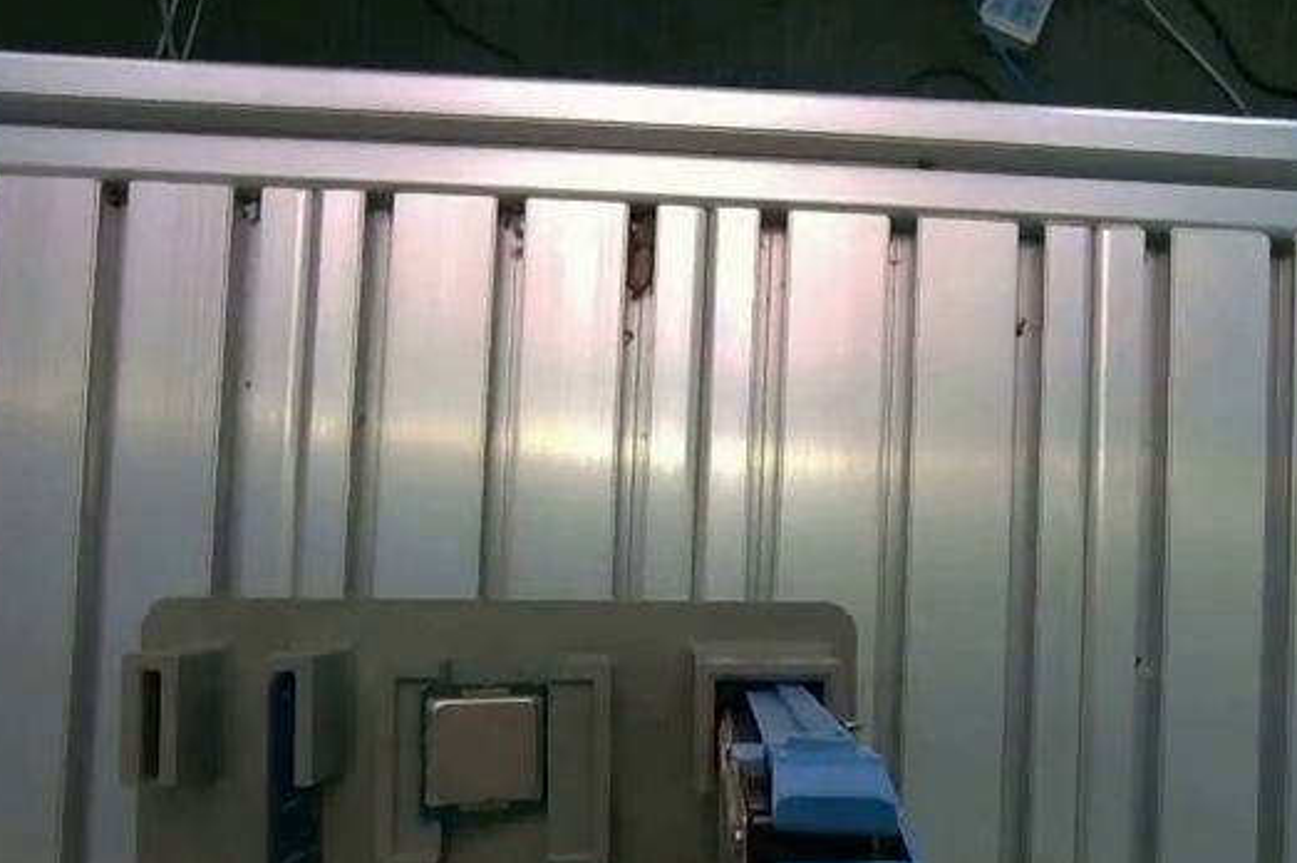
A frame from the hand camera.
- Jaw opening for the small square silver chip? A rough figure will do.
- 3cm.
